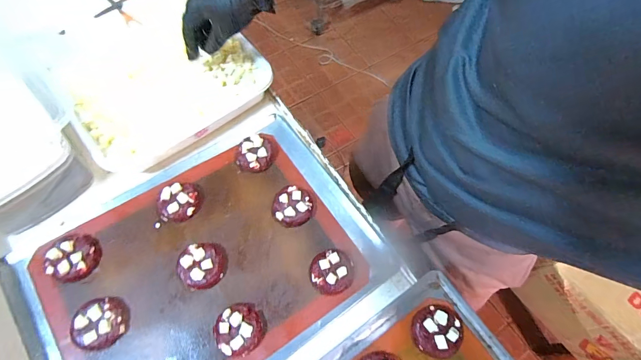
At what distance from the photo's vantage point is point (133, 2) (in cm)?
69.3

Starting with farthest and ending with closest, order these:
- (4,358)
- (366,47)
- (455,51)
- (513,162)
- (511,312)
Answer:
1. (366,47)
2. (511,312)
3. (4,358)
4. (455,51)
5. (513,162)

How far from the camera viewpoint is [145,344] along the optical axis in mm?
455

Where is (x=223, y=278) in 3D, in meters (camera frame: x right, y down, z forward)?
(-0.136, 0.138, 0.488)

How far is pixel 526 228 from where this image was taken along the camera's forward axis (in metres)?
0.31

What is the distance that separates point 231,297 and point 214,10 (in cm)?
38.8

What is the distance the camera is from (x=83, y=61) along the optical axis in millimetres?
650

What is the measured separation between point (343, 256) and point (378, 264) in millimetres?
53

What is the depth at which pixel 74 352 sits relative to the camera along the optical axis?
0.45m

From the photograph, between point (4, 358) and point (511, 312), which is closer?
point (4, 358)

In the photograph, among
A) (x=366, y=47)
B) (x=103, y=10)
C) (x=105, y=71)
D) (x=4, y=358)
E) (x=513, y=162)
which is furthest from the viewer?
(x=366, y=47)

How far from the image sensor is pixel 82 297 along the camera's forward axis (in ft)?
1.55

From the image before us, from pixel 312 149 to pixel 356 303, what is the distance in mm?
251

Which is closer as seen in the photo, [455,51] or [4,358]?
[455,51]

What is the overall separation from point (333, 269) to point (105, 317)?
11.83 inches

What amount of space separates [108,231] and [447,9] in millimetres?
2029

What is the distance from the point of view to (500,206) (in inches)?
12.72

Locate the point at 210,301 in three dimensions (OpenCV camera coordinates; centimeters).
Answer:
(-15.0, 16.6, 47.4)

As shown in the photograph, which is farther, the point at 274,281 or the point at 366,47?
the point at 366,47

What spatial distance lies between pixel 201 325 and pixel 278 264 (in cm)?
12.9

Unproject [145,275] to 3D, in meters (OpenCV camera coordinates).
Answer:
(-0.247, 0.134, 0.491)

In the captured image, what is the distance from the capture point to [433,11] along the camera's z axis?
1.93 m

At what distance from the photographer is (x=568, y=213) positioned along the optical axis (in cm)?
25.2
